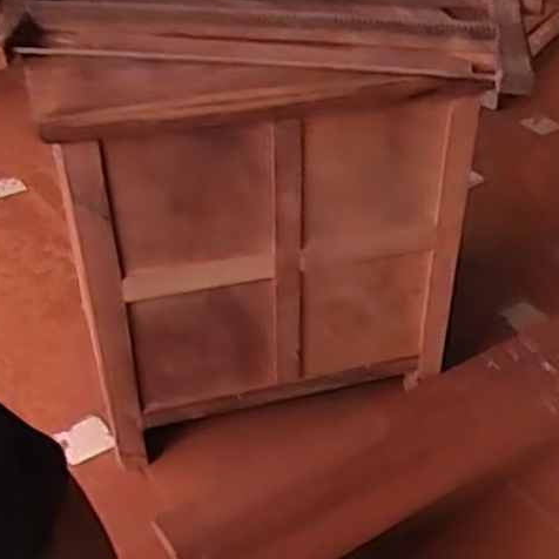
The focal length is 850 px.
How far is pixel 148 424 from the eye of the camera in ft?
3.439

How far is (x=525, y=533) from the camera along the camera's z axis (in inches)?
38.27

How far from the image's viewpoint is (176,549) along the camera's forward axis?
36.51 inches

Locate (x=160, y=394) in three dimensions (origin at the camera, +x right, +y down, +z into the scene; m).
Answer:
(-0.143, 0.138, 1.033)

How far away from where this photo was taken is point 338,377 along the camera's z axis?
109.2 cm

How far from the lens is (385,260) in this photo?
100.0 cm

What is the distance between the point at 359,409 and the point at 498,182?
0.710 metres

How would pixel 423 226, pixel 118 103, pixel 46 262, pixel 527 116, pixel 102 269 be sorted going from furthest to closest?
pixel 527 116 > pixel 46 262 > pixel 423 226 > pixel 102 269 > pixel 118 103

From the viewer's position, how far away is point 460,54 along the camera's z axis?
2.912 feet

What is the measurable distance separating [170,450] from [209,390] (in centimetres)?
10.8

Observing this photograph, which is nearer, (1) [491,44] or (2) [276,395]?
(1) [491,44]

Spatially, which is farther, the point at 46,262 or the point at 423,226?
the point at 46,262

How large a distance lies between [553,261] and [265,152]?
698 mm

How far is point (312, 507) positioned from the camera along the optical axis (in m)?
0.978

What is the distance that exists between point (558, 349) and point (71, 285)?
762 millimetres

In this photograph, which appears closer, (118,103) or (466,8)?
(118,103)

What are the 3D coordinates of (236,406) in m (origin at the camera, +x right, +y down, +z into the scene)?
(-0.054, 0.160, 1.068)

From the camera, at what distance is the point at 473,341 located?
1305 millimetres

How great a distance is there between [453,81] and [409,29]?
9.4 cm

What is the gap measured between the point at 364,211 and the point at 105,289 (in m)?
0.291

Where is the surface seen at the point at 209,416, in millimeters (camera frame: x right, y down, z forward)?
(-88, 172, 1073)

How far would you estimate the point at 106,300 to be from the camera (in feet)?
2.973

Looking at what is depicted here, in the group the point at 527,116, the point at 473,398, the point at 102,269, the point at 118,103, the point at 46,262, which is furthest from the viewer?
the point at 527,116
